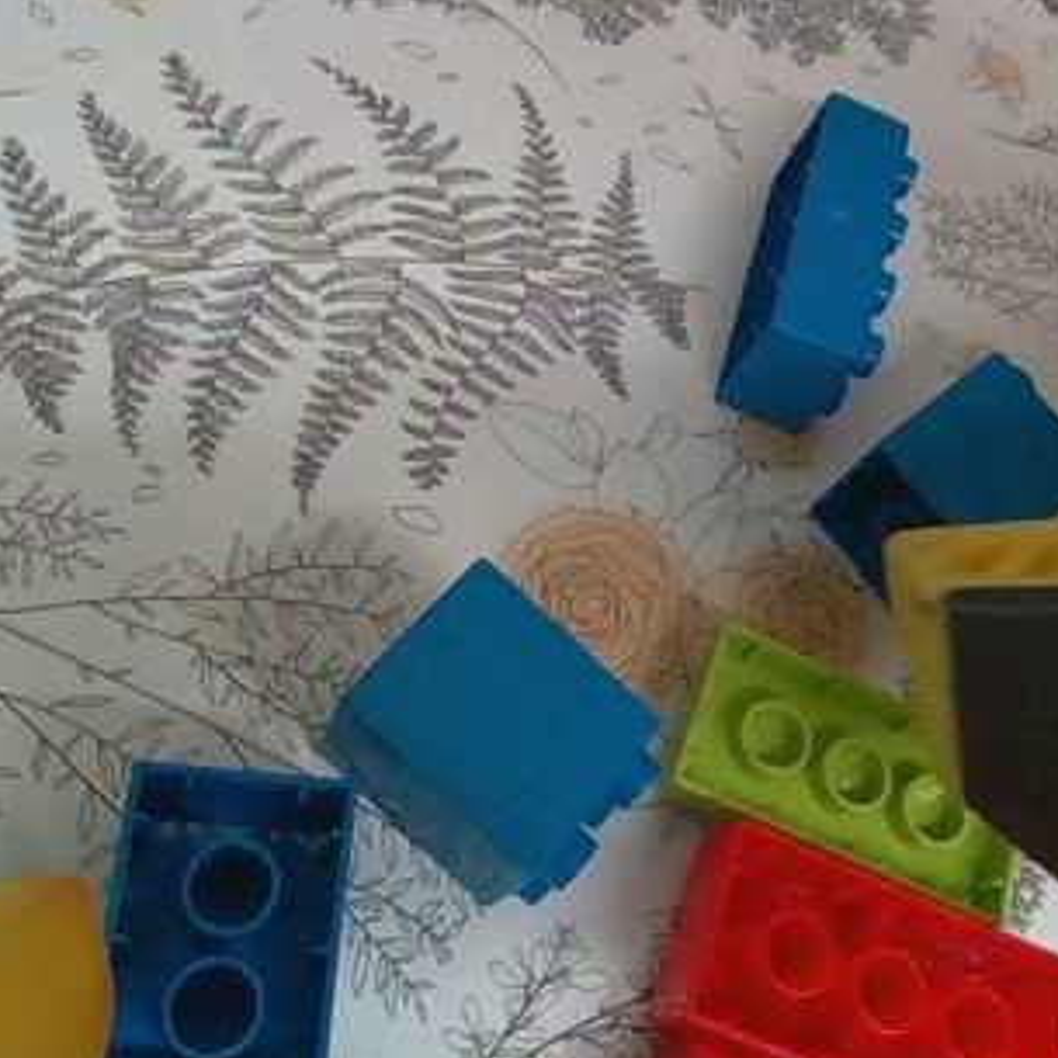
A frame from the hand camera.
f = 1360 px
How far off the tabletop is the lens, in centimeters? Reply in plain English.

It's 23 cm up.

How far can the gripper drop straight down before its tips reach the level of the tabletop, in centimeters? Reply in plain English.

The tips are 13 cm up.

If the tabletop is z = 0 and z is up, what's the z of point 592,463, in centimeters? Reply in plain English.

Its height is 0 cm.

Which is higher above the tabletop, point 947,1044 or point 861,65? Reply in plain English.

Point 947,1044 is higher.

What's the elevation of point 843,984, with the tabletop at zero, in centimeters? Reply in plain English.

Its height is 2 cm.

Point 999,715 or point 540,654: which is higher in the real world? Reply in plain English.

Point 999,715 is higher.

